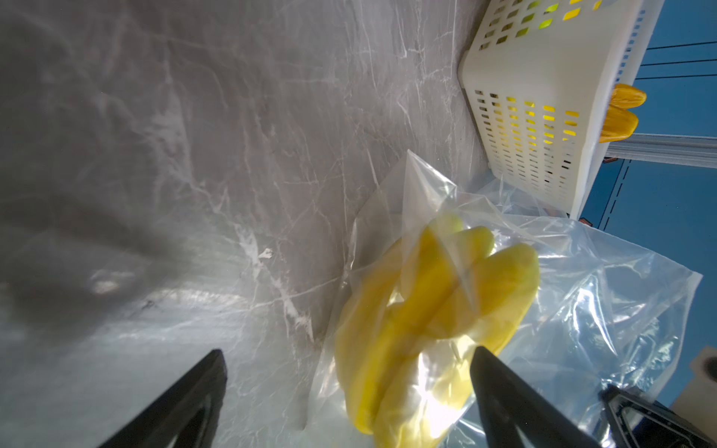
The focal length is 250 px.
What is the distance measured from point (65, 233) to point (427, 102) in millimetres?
217

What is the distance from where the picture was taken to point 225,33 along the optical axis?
98 millimetres

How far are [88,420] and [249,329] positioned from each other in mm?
67

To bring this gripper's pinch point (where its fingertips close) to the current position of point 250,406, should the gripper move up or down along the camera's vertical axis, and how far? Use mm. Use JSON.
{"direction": "down", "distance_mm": 62}

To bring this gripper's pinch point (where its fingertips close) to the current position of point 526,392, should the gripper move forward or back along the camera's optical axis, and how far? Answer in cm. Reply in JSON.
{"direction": "back", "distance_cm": 2.3}

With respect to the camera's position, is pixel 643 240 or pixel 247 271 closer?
pixel 247 271

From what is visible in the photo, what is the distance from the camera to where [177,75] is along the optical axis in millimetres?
91

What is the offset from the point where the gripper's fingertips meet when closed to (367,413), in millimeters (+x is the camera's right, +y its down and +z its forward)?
(9, 47, 40)

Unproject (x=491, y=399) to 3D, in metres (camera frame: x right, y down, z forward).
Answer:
(0.048, 0.057, 0.085)

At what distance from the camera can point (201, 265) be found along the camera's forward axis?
0.380ft

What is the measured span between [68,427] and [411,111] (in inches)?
9.39

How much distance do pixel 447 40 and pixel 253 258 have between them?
20.9 cm

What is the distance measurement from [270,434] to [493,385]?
0.173 meters

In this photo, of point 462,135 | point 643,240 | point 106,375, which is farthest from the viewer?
point 643,240

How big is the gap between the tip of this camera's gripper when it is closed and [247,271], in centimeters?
7.1

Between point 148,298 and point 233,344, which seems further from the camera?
point 233,344

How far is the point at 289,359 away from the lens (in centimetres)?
17.4

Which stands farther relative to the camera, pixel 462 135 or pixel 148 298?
pixel 462 135

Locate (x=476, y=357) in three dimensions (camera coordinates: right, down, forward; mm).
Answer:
(47, 48, 94)

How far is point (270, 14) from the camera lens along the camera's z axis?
107 mm

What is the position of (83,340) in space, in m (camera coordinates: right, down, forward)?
(-0.100, 0.042, 0.094)

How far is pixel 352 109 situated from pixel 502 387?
14.2cm

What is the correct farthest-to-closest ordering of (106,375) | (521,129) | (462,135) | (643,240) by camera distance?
(643,240) > (462,135) > (521,129) > (106,375)

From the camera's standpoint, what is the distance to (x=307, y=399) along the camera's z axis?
0.661 feet

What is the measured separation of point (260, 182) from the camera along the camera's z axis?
0.124m

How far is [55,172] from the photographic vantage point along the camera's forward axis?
0.255ft

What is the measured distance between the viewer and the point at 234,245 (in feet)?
0.407
